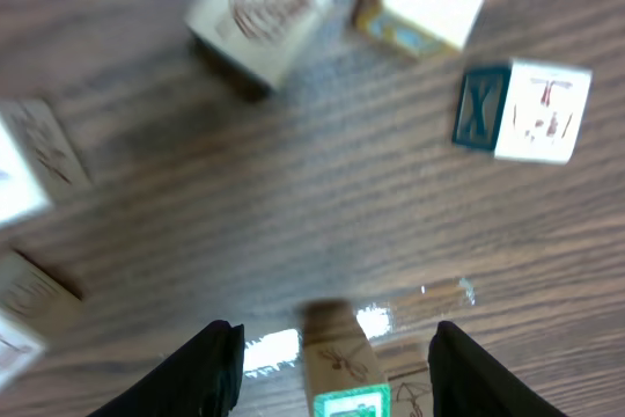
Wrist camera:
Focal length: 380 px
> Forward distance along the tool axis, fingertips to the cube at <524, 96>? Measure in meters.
0.059 m
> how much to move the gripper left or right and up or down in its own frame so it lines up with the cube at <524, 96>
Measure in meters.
right 0.068 m, up 0.051 m
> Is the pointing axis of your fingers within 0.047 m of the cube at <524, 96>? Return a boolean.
false
